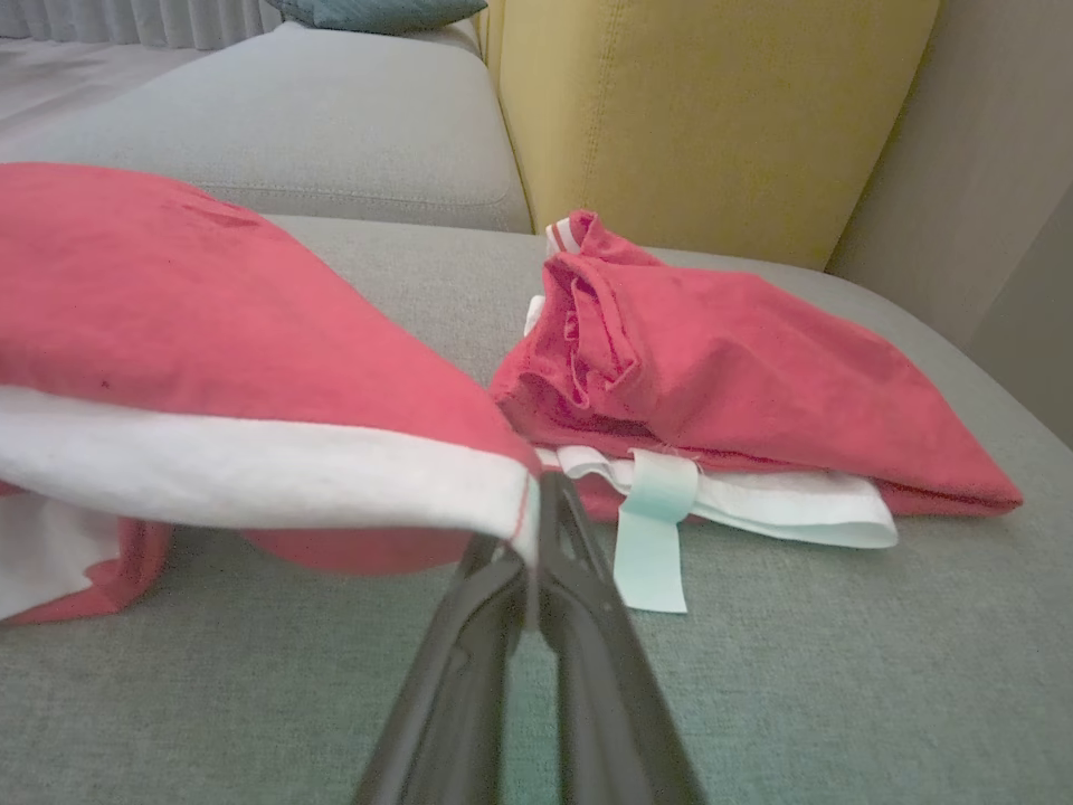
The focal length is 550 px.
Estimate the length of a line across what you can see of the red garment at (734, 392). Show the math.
Actual span ≈ 21.3 cm
Endpoints: (539, 318), (1020, 501)
Apparent span = sqrt((1020 - 539)^2 + (501 - 318)^2) = 515 px
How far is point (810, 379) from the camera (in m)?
0.227
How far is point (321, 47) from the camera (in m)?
1.028
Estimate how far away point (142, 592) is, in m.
0.159
